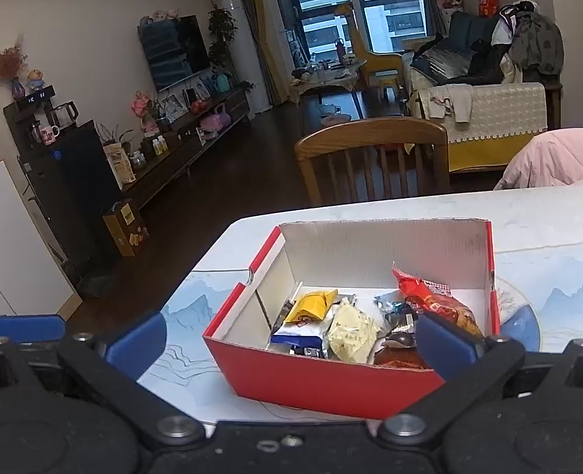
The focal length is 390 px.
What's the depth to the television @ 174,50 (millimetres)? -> 3522mm
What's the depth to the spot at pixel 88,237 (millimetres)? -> 2163mm
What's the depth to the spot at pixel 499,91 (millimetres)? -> 1660mm
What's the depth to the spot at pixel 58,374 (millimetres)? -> 73mm
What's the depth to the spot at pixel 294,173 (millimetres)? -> 2855mm
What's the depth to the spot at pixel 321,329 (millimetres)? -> 434mm
